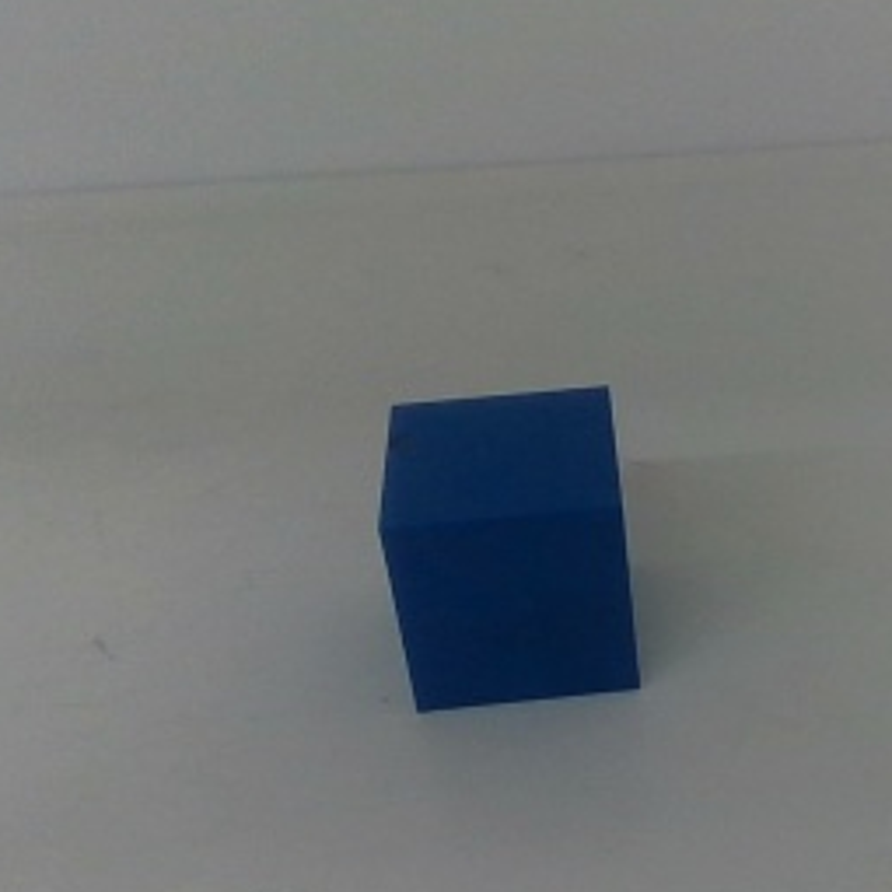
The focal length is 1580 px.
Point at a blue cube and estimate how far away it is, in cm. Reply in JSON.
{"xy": [508, 547], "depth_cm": 32.9}
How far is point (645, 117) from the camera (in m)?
0.614
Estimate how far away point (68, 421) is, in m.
0.470
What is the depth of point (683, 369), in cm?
47.8
